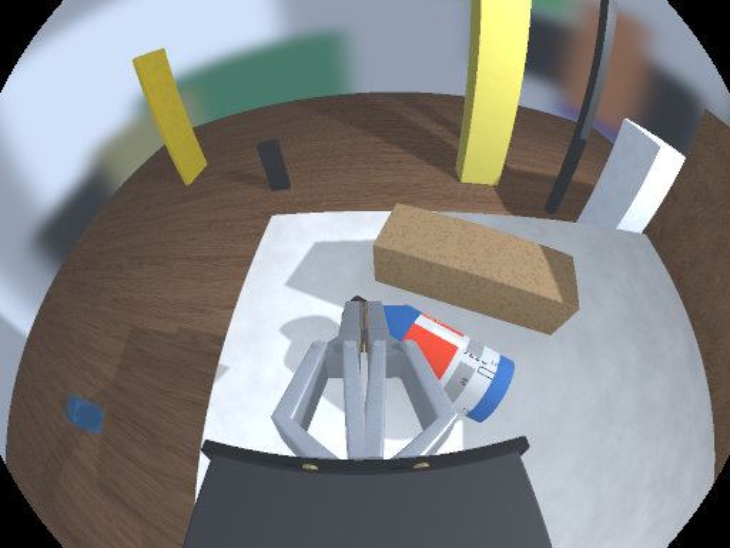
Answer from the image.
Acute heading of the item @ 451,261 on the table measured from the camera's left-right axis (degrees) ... 24 degrees
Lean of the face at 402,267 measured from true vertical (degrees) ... 0 degrees
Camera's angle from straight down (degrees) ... 37 degrees
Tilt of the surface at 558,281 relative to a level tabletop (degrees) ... 0 degrees
